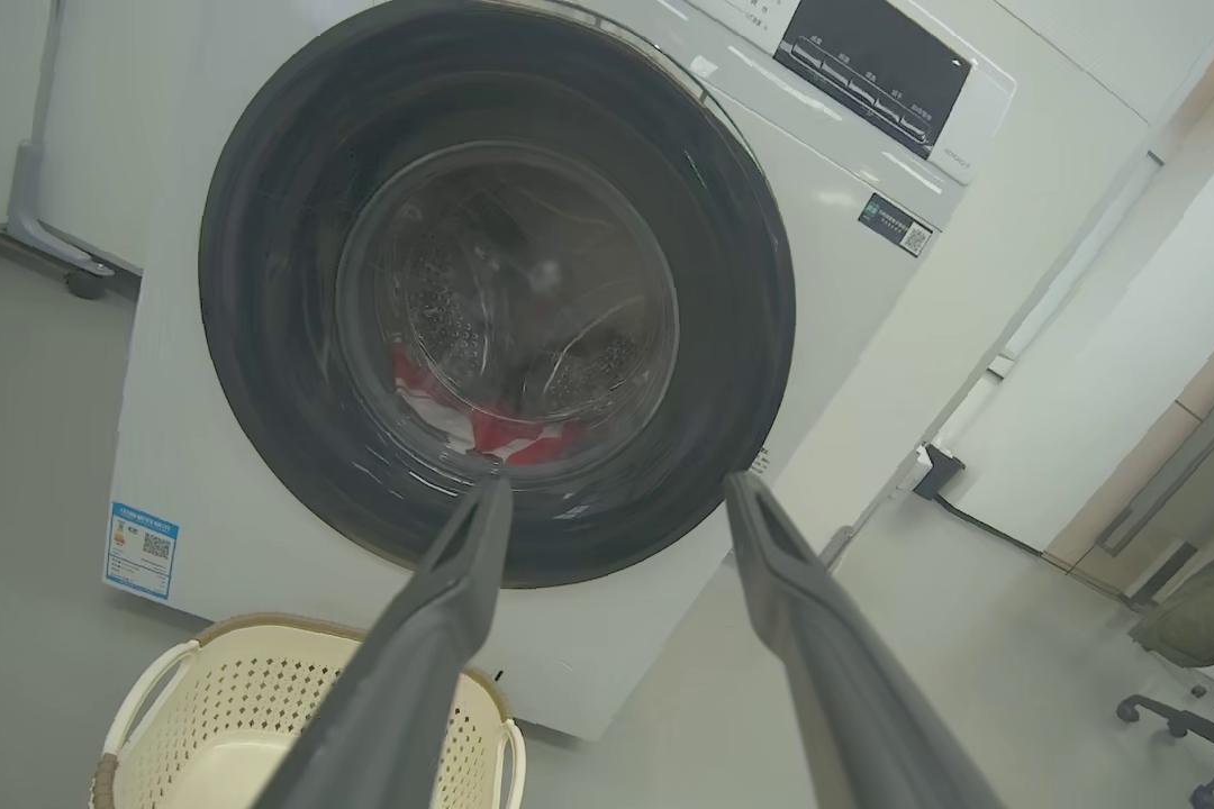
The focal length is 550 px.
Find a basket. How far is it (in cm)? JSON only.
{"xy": [251, 675], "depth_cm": 45.9}
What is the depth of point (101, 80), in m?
0.81
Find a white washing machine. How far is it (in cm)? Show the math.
Pixel: (550, 223)
Edge pixels: (169, 186), (829, 398)
Size in the image = sqrt((829 - 169)**2 + (398 - 186)**2) = 693 px
Physical size ~ 54.6 cm
Depth = focal length * physical size / size in the image = 550 * 54.6 / 693 = 43.3 cm
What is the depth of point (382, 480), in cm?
44.9
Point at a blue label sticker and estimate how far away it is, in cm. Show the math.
Pixel: (141, 535)
Edge pixels: (108, 545), (173, 556)
Size in the image = sqrt((173 - 108)**2 + (556 - 545)**2) = 66 px
Physical size ~ 6.3 cm
Depth = focal length * physical size / size in the image = 550 * 6.3 / 66 = 52.5 cm
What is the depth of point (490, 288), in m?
0.50
